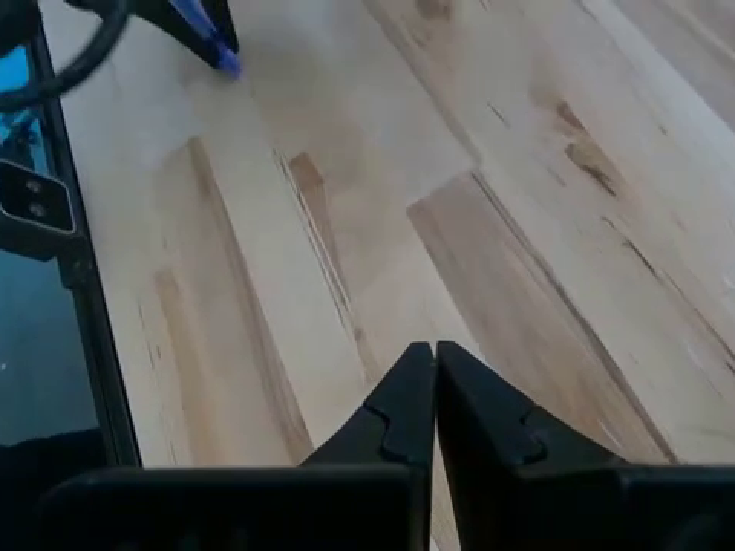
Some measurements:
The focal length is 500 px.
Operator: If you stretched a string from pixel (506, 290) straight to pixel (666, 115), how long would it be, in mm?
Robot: 100 mm
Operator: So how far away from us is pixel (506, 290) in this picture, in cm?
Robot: 21.2 cm
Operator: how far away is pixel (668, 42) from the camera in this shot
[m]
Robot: 0.210 m
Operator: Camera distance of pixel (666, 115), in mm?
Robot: 203 mm
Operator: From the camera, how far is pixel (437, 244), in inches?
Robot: 9.0 in
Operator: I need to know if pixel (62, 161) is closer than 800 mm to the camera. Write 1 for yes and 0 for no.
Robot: 1
